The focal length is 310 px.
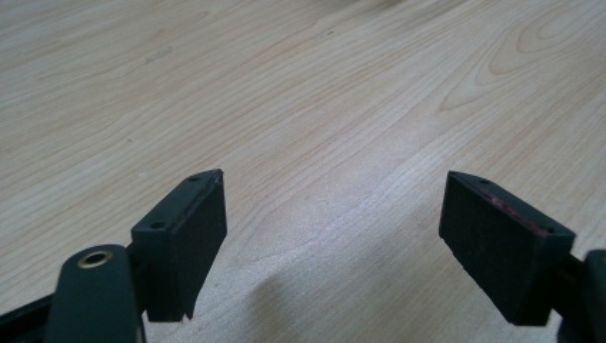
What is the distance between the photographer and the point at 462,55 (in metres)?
0.193

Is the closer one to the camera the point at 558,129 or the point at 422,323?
the point at 422,323

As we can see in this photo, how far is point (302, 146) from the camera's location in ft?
0.530

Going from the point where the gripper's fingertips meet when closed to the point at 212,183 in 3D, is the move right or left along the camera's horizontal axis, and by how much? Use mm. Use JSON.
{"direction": "left", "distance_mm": 36}

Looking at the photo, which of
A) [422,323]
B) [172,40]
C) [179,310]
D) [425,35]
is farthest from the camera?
[172,40]

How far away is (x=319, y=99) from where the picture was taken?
0.183 m

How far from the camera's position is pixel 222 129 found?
0.581 feet

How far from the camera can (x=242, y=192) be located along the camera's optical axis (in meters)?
0.148

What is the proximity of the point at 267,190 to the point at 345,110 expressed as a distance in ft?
0.213

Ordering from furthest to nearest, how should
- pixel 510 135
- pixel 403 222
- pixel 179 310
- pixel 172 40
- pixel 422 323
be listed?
pixel 172 40
pixel 510 135
pixel 403 222
pixel 422 323
pixel 179 310

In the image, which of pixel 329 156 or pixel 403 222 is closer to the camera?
pixel 403 222

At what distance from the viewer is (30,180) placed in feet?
0.557

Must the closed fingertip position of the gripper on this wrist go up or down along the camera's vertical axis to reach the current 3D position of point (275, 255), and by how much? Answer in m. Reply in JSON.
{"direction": "down", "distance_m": 0.027}

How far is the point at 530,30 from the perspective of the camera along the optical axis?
20.0 centimetres

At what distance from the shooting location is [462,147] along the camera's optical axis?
0.489 feet

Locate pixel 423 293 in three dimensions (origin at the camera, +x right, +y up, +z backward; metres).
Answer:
(0.043, -0.044, -0.111)

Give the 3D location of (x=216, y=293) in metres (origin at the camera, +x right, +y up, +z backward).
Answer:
(-0.034, -0.047, -0.120)

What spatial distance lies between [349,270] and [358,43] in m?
0.160

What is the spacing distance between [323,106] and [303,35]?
0.083 m

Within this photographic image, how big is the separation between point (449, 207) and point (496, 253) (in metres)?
0.021

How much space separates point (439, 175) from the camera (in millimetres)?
141

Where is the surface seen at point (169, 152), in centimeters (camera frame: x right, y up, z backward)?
(-7.4, 1.1, -17.1)

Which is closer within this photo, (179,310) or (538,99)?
(179,310)

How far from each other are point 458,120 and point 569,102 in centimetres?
5.8

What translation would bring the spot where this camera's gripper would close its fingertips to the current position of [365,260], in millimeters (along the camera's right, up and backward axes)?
(15, -27, -8)

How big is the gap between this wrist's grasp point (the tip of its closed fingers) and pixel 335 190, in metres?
0.029

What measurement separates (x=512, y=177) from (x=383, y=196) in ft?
0.187
